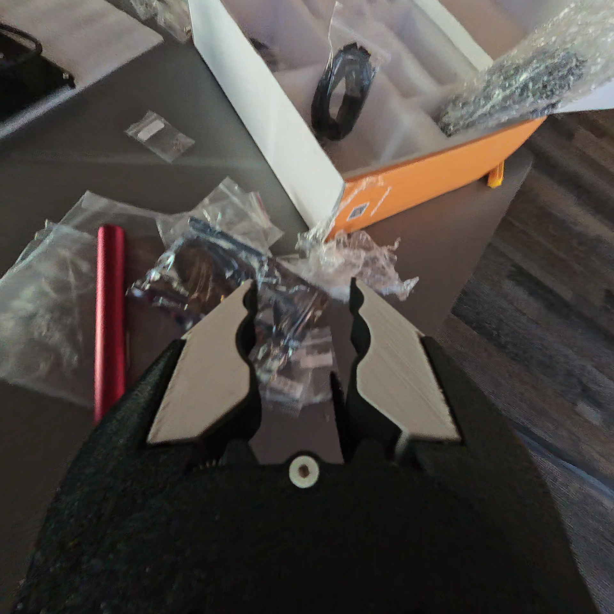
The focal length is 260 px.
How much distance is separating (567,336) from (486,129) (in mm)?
1446

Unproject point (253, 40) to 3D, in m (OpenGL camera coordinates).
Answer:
(-0.071, 0.354, -0.342)

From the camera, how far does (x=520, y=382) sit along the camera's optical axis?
3.555ft

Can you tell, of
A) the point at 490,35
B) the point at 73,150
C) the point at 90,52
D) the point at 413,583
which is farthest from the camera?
the point at 490,35

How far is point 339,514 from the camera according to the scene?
1.80 inches

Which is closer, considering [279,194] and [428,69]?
[279,194]

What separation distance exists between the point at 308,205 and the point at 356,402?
9.10 inches

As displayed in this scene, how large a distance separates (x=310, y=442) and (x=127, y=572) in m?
0.19

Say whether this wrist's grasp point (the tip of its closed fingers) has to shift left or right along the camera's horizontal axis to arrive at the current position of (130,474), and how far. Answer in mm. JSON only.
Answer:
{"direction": "left", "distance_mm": 37}

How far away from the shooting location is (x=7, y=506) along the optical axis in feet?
0.55

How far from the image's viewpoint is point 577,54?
0.20m

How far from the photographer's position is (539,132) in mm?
1714

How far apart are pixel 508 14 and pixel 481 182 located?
1.179ft

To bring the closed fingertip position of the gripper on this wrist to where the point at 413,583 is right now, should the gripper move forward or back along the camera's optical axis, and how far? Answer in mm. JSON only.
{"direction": "back", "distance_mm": 114}

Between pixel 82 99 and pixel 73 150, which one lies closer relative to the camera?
pixel 73 150

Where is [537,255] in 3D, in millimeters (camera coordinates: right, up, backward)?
(1203, 270, -1347)

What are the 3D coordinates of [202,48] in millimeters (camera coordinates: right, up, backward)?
(-128, 318, -316)

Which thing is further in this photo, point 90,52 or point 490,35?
point 490,35

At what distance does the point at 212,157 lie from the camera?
291mm

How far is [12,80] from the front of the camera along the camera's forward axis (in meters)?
0.26

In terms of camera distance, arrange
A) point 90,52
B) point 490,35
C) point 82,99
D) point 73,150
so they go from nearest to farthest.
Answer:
1. point 73,150
2. point 82,99
3. point 90,52
4. point 490,35

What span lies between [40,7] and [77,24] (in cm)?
4.5

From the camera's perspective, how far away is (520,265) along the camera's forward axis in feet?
4.26

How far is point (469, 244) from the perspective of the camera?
322 mm

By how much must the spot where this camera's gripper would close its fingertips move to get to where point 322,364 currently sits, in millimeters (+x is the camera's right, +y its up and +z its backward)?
(15, -67, -80)

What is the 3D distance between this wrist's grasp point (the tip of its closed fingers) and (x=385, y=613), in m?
0.13

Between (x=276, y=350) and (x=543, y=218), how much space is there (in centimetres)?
190.6
